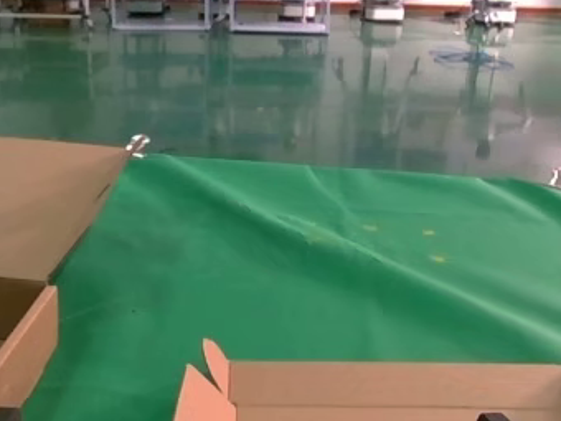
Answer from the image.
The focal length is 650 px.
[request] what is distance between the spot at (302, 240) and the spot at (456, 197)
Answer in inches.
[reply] ~8.8in
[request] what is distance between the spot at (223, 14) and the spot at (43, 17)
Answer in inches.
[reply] ~57.9in
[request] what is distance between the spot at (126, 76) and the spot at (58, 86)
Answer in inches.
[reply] ~17.2in
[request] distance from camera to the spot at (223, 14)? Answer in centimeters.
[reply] It's 513.5cm away.
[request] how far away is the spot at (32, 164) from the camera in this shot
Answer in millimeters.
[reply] Somewhere near 583mm.
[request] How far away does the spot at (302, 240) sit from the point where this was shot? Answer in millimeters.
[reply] Its depth is about 648mm.
